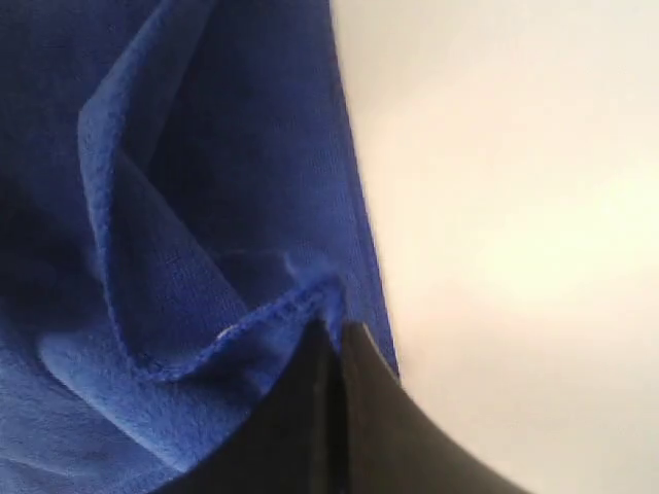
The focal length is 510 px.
How far back from the lens is point x=567, y=81? about 7.6 inches
Looking at this photo, what's the depth of point x=396, y=261? about 7.8 inches
Point x=304, y=356 — depth? about 3.8 inches
How far away from the viewer does point x=513, y=220 sit? about 7.9 inches
Range to point x=387, y=51? about 7.2 inches
